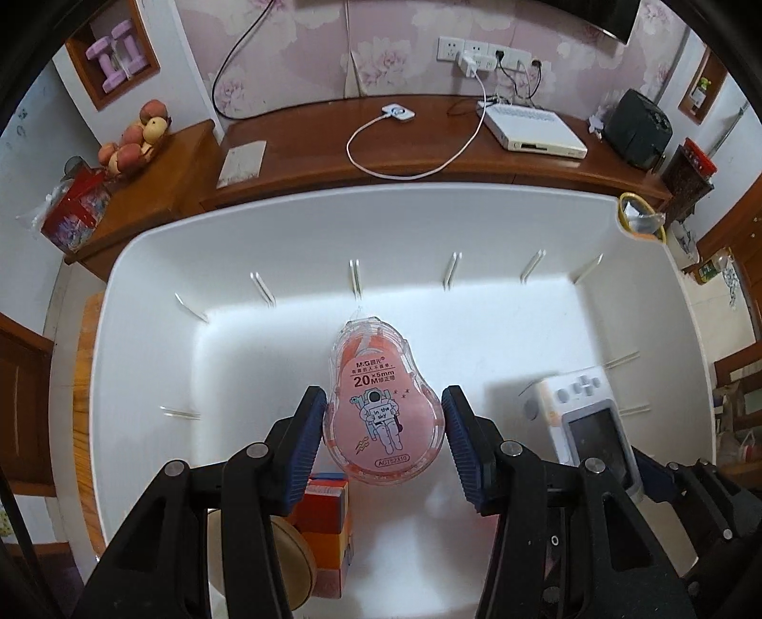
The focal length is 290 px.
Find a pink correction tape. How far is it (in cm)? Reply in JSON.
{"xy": [385, 420], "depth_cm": 9.8}
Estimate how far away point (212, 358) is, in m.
0.171
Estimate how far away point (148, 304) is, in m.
0.124
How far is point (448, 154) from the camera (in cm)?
64.4
